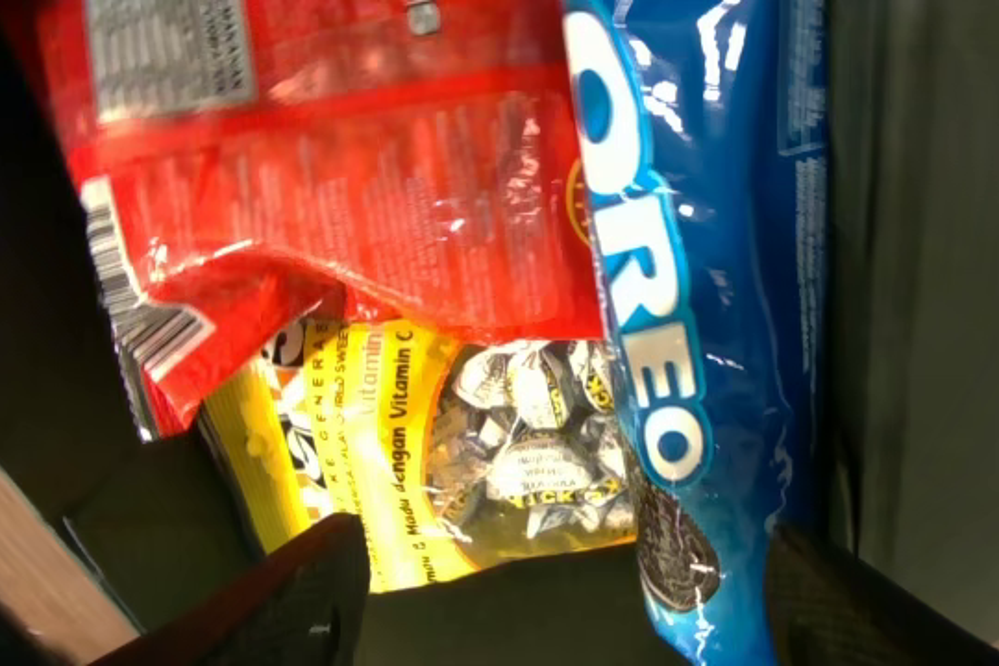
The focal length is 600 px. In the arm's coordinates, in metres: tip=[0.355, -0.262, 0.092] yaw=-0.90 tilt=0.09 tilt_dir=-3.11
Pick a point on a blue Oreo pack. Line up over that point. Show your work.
Blue Oreo pack: at (696, 71)
Spot straight below the gripper: (571, 336)
Error right in the picture ≈ 0.019 m
Error up in the picture ≈ 0.066 m
Picture right, in the arm's axes = (cos(yaw), sin(yaw)) = (cos(-0.90), sin(-0.90)) = (0.622, -0.783)
Picture up, in the arm's axes = (-sin(yaw), cos(yaw)) = (0.783, 0.622)
Move = error right × picture right + error up × picture up = 0.019 × (0.622, -0.783) + 0.066 × (0.783, 0.622) = (0.063, 0.026) m
Goal = tip + move = (0.355, -0.262) + (0.063, 0.026) = (0.418, -0.236) m
Length of the move = √(0.063² + 0.026²) = 0.068 m
Lined up to begin with (within 0.02 m)? 0.068 ≥ 0.02, so no
